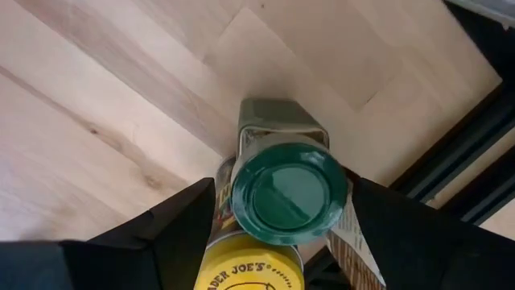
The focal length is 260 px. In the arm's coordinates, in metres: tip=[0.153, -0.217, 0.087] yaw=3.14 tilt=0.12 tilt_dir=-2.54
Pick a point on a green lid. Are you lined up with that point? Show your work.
Green lid: pixel (287, 192)
Spot straight below the gripper: (283, 193)
Gap right in the picture ≈ -0.001 m
Gap up in the picture ≈ 0.007 m
Picture right, in the arm's axes = (cos(yaw), sin(yaw)) = (cos(3.14), sin(3.14)) = (-1.000, 0.002)
Picture up, in the arm's axes = (-sin(yaw), cos(yaw)) = (-0.002, -1.000)
Move = gap right × picture right + gap up × picture up = -0.001 × (-1.000, 0.002) + 0.007 × (-0.002, -1.000) = (0.001, -0.007) m
Goal = tip + move = (0.153, -0.217) + (0.001, -0.007) = (0.154, -0.224) m
Distance to move = √(0.001² + (-0.007)²) = 0.007 m
Lined up (within 0.02 m)? 0.007 < 0.02, so yes
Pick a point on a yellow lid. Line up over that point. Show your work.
Yellow lid: pixel (251, 268)
Spot straight below the gripper: (283, 193)
Gap right in the picture ≈ -0.015 m
Gap up in the picture ≈ -0.030 m
Picture right, in the arm's axes = (cos(yaw), sin(yaw)) = (cos(3.14), sin(3.14)) = (-1.000, 0.002)
Picture up, in the arm's axes = (-sin(yaw), cos(yaw)) = (-0.002, -1.000)
Move = gap right × picture right + gap up × picture up = -0.015 × (-1.000, 0.002) + (-0.030) × (-0.002, -1.000) = (0.015, 0.030) m
Goal = tip + move = (0.153, -0.217) + (0.015, 0.030) = (0.168, -0.187) m
Distance to move = √(0.015² + 0.030²) = 0.034 m
Lined up before the move (within 0.02 m)? 0.034 ≥ 0.02, so no
